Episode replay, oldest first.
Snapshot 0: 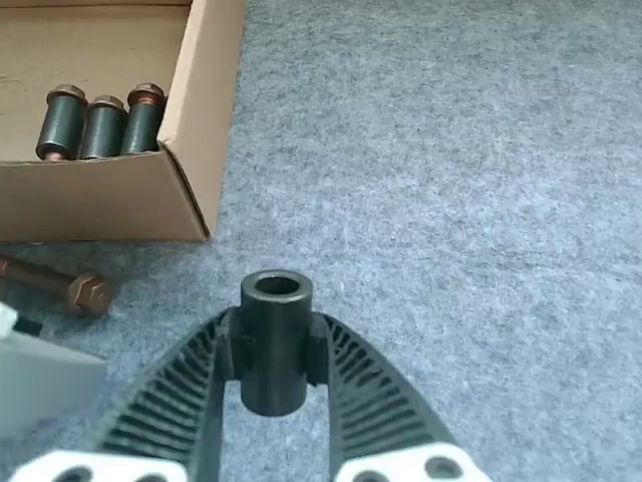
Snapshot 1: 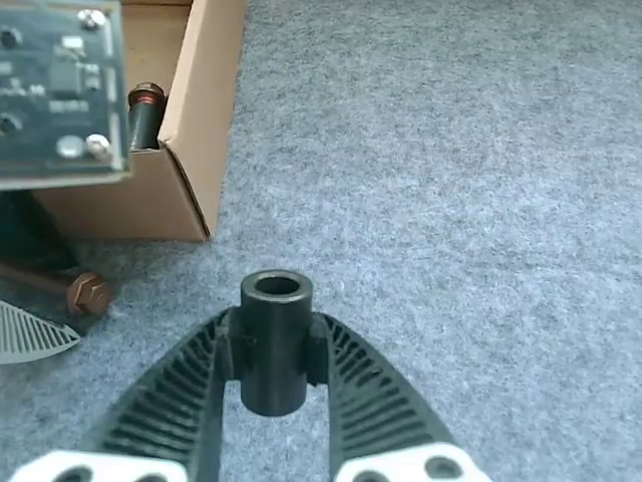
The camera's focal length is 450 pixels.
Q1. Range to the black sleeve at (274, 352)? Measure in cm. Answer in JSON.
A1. {"value_cm": 11.9}

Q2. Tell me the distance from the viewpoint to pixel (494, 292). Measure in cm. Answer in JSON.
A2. {"value_cm": 19.1}

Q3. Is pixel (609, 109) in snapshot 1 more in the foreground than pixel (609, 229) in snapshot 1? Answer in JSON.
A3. {"value": false}

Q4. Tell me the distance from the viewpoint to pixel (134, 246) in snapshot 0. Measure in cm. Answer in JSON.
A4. {"value_cm": 21.0}

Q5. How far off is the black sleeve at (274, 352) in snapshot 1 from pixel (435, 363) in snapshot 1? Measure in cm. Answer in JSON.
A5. {"value_cm": 8.3}

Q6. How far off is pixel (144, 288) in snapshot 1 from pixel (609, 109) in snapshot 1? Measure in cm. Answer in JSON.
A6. {"value_cm": 25.3}

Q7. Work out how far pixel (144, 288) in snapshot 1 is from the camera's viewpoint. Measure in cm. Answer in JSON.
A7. {"value_cm": 19.9}

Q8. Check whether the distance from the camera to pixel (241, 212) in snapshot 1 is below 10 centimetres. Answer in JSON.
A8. {"value": false}

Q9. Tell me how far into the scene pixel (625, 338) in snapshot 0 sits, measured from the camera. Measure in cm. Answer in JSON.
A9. {"value_cm": 18.0}

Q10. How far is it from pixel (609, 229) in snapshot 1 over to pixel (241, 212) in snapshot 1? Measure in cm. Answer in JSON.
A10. {"value_cm": 16.9}

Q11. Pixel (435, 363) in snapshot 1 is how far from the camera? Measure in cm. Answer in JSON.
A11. {"value_cm": 17.7}

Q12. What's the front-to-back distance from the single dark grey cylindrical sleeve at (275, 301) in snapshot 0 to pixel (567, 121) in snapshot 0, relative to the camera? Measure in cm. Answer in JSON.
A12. {"value_cm": 12.8}

